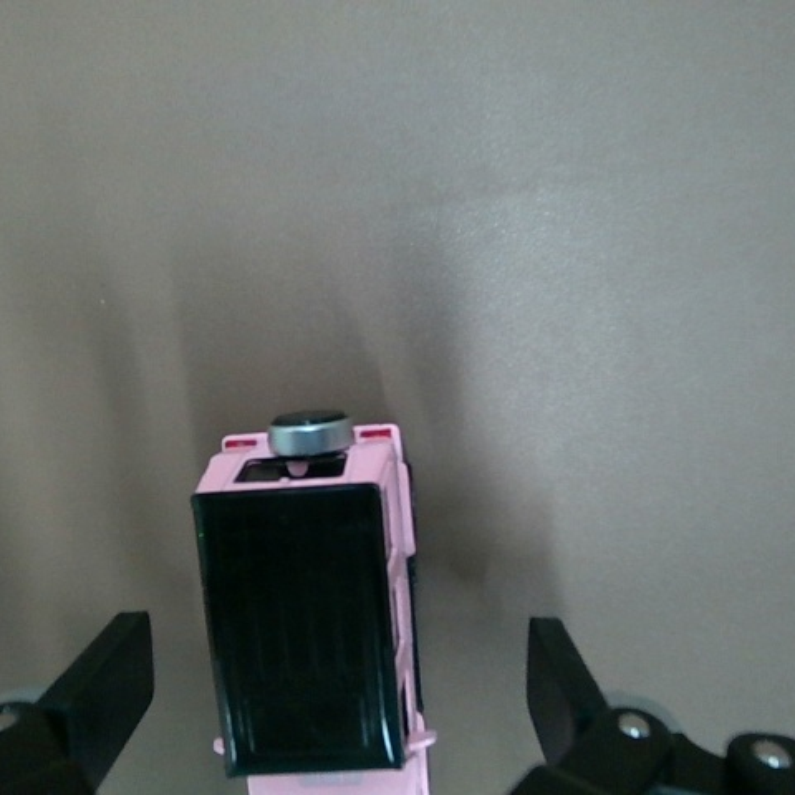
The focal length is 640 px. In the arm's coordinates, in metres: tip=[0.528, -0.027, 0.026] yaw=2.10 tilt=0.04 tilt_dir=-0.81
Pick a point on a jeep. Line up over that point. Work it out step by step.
Jeep: at (310, 621)
Going straight down, the gripper lands at: (346, 633)
Gap right in the picture ≈ -0.005 m
Gap up in the picture ≈ 0.015 m
Picture right, in the arm's axes = (cos(yaw), sin(yaw)) = (cos(2.10), sin(2.10)) = (-0.505, 0.863)
Picture up, in the arm's axes = (-sin(yaw), cos(yaw)) = (-0.863, -0.505)
Move = gap right × picture right + gap up × picture up = -0.005 × (-0.505, 0.863) + 0.015 × (-0.863, -0.505) = (-0.010, -0.012) m
Goal = tip + move = (0.528, -0.027) + (-0.010, -0.012) = (0.518, -0.039) m
Length of the move = √((-0.010)² + (-0.012)²) = 0.016 m
Lined up to begin with (within 0.02 m)? 0.016 < 0.02, so yes
